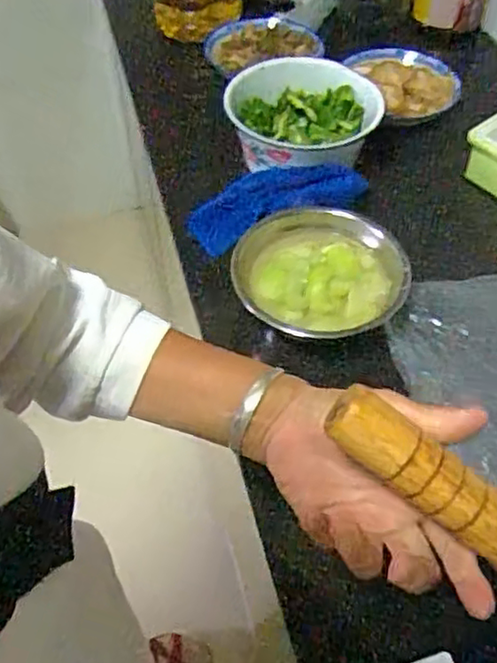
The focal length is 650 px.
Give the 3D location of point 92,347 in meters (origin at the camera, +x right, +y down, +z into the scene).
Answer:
(-0.098, 0.010, 0.412)

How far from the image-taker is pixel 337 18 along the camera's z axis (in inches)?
43.92

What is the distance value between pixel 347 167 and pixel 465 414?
1.438 ft

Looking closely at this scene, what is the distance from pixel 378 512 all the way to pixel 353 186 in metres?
0.45

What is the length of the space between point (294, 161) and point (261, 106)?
9.7 centimetres

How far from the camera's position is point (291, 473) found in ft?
1.28

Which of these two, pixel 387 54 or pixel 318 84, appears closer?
pixel 318 84

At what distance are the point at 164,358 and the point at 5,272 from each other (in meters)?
0.12

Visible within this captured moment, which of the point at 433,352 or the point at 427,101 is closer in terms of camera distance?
the point at 433,352

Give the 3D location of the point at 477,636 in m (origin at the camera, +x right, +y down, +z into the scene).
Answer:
(0.158, 0.209, 0.468)

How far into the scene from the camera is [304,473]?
387 mm

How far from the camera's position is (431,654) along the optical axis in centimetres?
47.3

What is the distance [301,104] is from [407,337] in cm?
32.5

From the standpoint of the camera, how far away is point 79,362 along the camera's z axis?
40.9 cm

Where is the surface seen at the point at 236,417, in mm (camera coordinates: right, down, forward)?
(-8, 53, 413)

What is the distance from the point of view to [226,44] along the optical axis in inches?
38.99

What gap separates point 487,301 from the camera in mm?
669

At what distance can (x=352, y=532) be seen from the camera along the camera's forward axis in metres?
0.38

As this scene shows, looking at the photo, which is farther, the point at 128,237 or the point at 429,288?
the point at 128,237

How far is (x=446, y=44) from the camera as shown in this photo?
3.395ft

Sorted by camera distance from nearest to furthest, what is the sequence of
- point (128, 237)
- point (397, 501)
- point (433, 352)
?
point (397, 501) < point (433, 352) < point (128, 237)

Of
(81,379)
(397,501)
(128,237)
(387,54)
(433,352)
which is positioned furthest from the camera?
(387,54)

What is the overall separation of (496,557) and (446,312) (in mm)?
367
